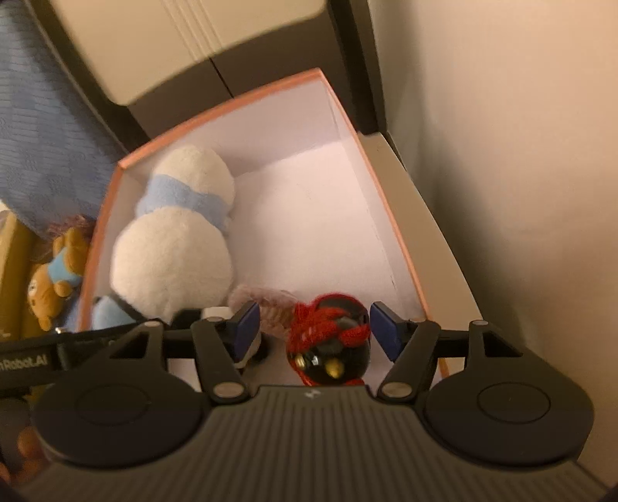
depth from camera for the spot at pixel 309,423
Answer in millimeters.
=> About 48 mm from the camera.
what depth is the spot at pixel 70,270 at
Answer in millimeters.
=> Somewhere near 351 mm.
distance from camera to the spot at pixel 266,170 (millimeters)?
=> 360 mm.
What's the camera's distance to the spot at pixel 105,353 (millimeters)?
=> Around 61 mm.
What's the extra depth of the spot at pixel 131,202 beyond the spot at pixel 91,264 (millimeters)?
=> Roughly 76 mm farther from the camera.
Tell me the distance from the viewpoint to the spot at pixel 104,64. Answer in millimeters.
=> 220 mm or so.
How far would I have to move to get from the spot at pixel 70,270 to the spot at pixel 309,423 in a straight line (millimeters)?
=> They're about 512 mm apart.
